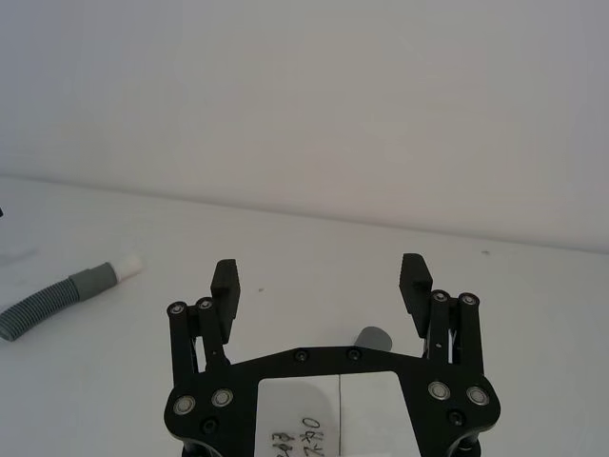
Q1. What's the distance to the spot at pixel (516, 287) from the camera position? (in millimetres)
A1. 444 mm.

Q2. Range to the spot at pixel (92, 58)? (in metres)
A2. 0.461 m.

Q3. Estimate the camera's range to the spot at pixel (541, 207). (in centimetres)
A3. 48.5 cm.

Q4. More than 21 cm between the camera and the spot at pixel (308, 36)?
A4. Yes.

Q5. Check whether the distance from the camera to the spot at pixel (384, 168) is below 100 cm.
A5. Yes.

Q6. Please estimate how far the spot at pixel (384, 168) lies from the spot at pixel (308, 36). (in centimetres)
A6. 18.2 cm.

